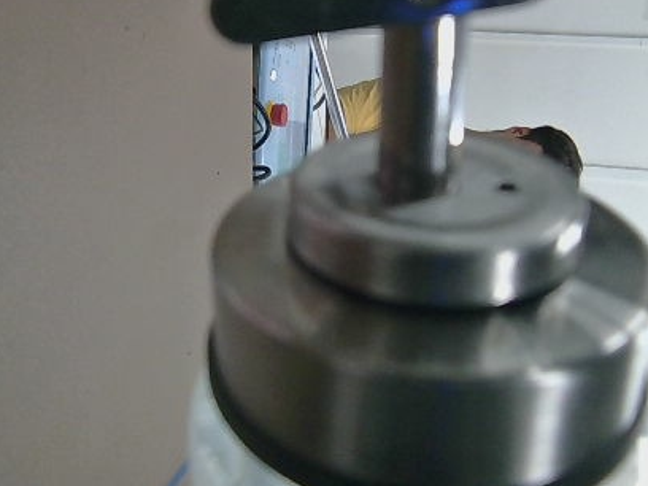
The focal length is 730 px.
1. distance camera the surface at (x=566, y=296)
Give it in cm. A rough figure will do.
~19 cm.
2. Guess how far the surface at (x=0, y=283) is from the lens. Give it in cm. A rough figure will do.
~33 cm.
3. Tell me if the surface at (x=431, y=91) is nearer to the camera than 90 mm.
No.
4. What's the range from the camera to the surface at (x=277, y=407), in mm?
~174 mm.
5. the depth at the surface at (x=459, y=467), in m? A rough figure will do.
~0.17 m.
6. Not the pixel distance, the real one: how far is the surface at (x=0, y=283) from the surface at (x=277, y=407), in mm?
~207 mm.
